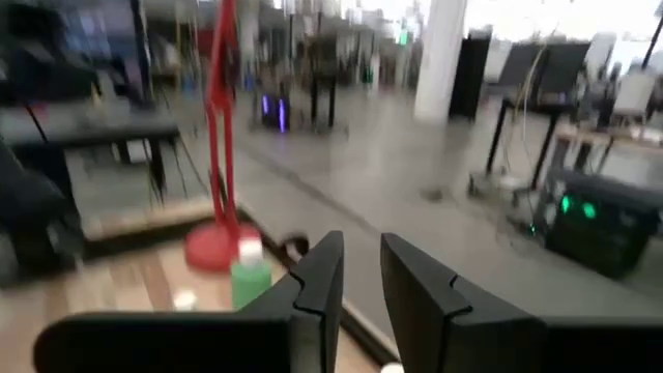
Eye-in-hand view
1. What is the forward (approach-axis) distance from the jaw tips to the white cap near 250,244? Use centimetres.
26.0 centimetres
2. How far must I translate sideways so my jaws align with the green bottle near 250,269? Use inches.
4.2 inches left
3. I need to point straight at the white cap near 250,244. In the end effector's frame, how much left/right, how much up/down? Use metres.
0.110 metres left / 0.149 metres down
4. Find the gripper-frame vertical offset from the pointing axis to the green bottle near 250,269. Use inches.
6.8 inches down
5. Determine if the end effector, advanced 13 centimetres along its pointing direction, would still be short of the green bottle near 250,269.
yes
